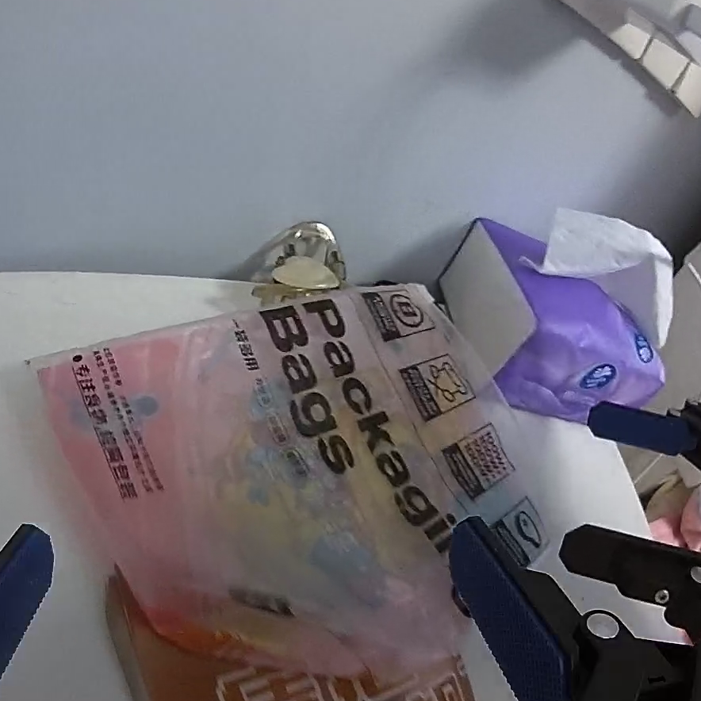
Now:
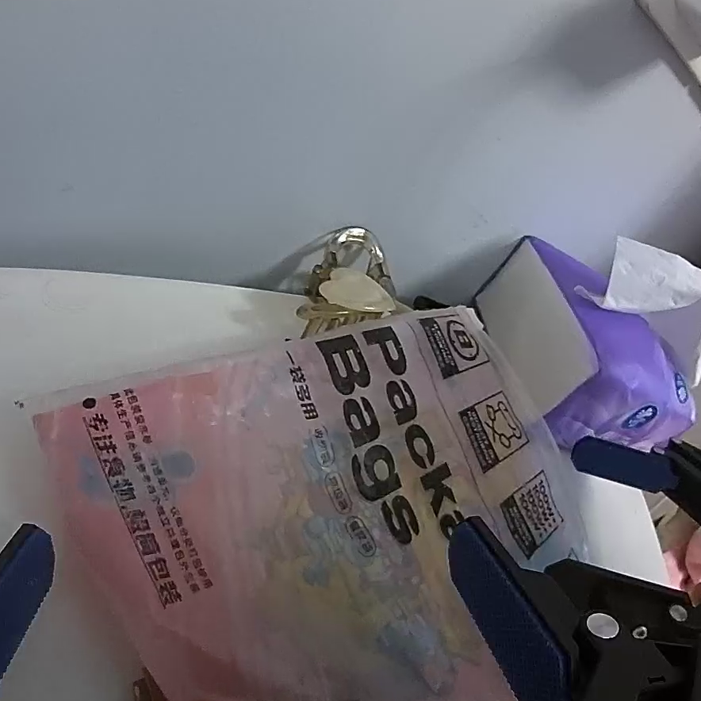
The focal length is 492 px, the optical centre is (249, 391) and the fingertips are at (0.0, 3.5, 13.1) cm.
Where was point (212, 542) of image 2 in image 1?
[170, 466]
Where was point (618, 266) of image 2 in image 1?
[556, 234]
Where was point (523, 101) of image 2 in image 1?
[448, 92]
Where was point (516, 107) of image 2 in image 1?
[442, 98]
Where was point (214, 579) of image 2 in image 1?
[170, 494]
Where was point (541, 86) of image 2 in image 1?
[463, 77]
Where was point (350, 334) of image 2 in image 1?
[291, 305]
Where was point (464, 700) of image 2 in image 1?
[398, 615]
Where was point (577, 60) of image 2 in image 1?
[493, 49]
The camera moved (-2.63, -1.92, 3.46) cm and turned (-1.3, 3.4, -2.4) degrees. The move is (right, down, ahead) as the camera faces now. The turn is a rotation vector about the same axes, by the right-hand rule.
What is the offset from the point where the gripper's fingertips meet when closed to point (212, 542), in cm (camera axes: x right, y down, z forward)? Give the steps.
Match in image 1: (170, 466)
Lens distortion: small
Corrected for the turn = (170, 466) rotated by (1.3, -3.4, 2.4) degrees = (137, 451)
Disparity in y = 451 - 542 = -91 px
Pixels from centre = 451 - 391 = 60 px
Depth = (focal length · move down - pixels from centre · move ahead) / disparity = (492 · (-1.92) - 60 · 3.46) / (-91) = (-944.64 - 207.6) / (-91) = -1152.24 / (-91) = 12.7 cm
Right of the camera = (x - centre x) · depth / focal length = (212 - 249) · 12.7 / 492 = -1.0 cm
Down from the camera = (y - centre y) · depth / focal length = (542 - 391) · 12.7 / 492 = 3.9 cm
From the fingertips = (right, down, depth) - fingertips = (-1.0, 3.9, 12.7) - (0.0, 3.5, 13.1) = (-1.0, 0.4, -0.4) cm
If I closed now, would that point be between the fingertips? yes
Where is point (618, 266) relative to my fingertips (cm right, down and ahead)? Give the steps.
Match in image 1: (556, 234)
Lens distortion: too large to triangulate
Depth by eye ≈ 17.6 cm
Right of the camera ≈ 17.2 cm
Down from the camera ≈ -5.8 cm
From the fingertips = (right, down, depth) - fingertips = (17.2, -5.8, 17.6) - (0.0, 3.5, 13.1) = (17.2, -9.3, 4.5) cm
If I closed now, would that point be between the fingertips? no
